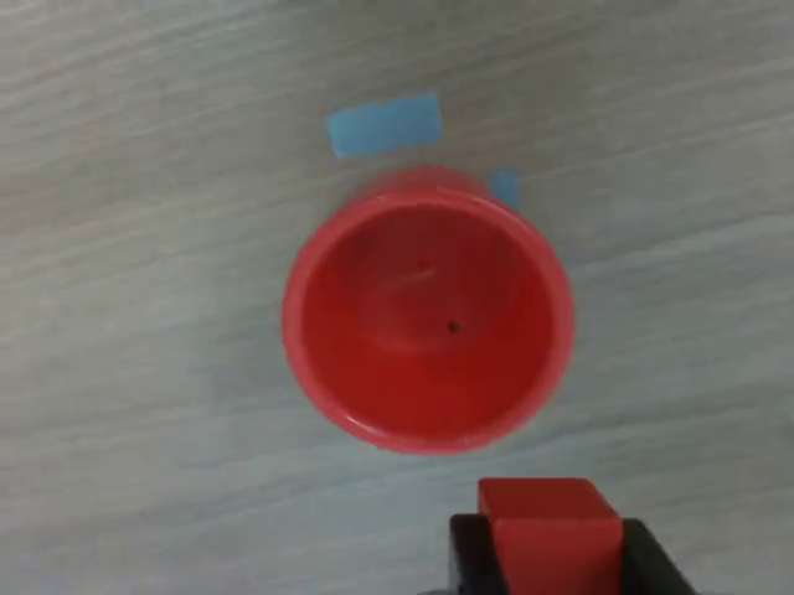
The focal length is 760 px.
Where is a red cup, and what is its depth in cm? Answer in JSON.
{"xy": [428, 303], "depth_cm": 32.0}
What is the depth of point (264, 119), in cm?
29.7
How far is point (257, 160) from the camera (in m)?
0.30
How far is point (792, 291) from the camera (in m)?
0.32
